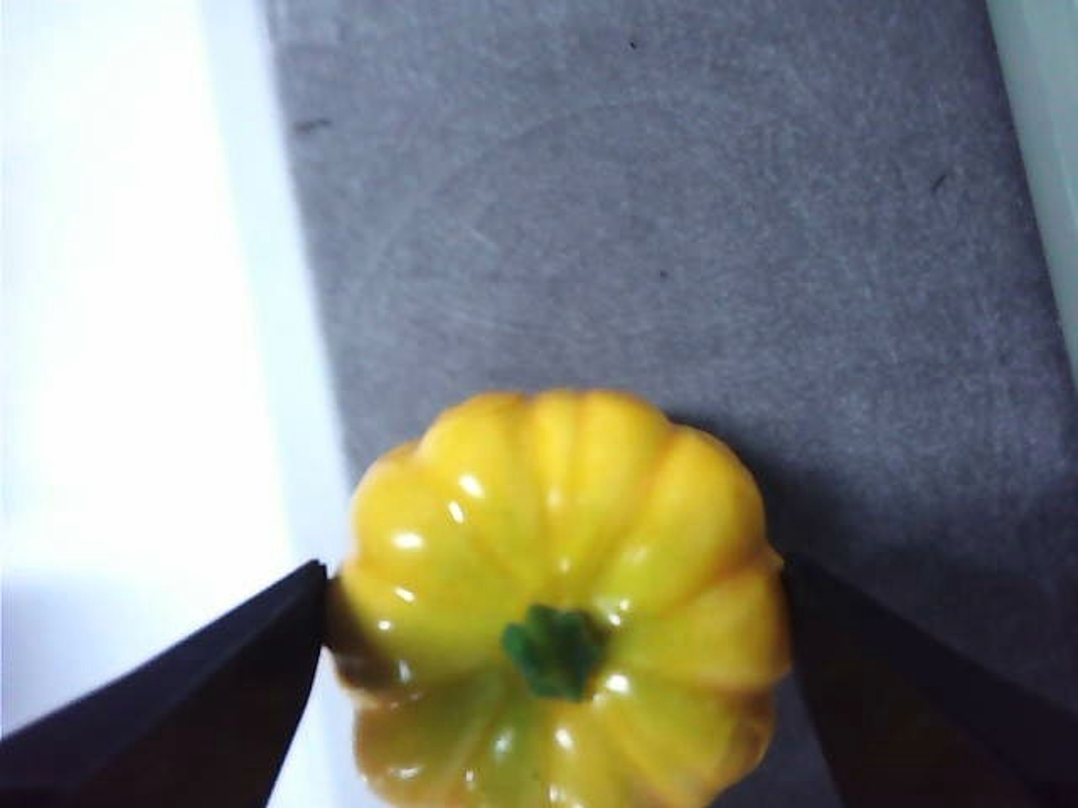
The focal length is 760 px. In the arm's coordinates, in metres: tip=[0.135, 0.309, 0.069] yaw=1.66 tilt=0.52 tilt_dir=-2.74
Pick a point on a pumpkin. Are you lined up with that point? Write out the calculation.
Pumpkin: pixel (560, 581)
Spot straight below the gripper: (558, 583)
Gap right in the image ~ 0.003 m
Gap up in the image ~ 0.003 m
Image right, in the arm's axes = (cos(yaw), sin(yaw)) = (cos(1.66), sin(1.66)) = (-0.089, 0.996)
Image up, in the arm's axes = (-sin(yaw), cos(yaw)) = (-0.996, -0.089)
Move = gap right * image right + gap up * image up = 0.003 * (-0.089, 0.996) + 0.003 * (-0.996, -0.089) = (-0.003, 0.003) m
Goal = tip + move = (0.135, 0.309) + (-0.003, 0.003) = (0.132, 0.312) m
Distance to move = sqrt((-0.003)**2 + 0.003**2) = 0.004 m
Lined up (within 0.02 m)? 0.004 < 0.02, so yes
